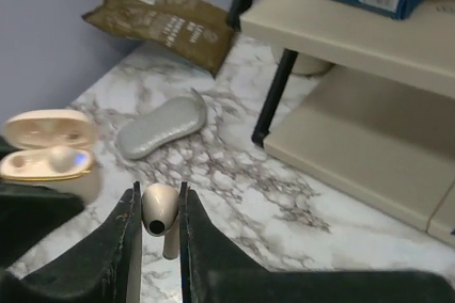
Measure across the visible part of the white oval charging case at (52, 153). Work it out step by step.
Actual size ~ 4.0 cm
Opposite edges: (47, 186), (60, 110)
Size in pixels = sqrt((60 - 47)**2 + (186 - 110)**2) = 77 px
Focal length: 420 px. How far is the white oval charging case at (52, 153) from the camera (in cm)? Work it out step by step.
Depth = focal length * actual size / size in pixels = 420 * 4.0 / 77 = 21.8 cm
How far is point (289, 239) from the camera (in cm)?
52.3
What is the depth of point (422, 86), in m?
0.347
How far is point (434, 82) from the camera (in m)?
0.339
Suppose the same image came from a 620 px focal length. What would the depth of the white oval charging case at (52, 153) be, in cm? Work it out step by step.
Depth = focal length * actual size / size in pixels = 620 * 4.0 / 77 = 32.2 cm
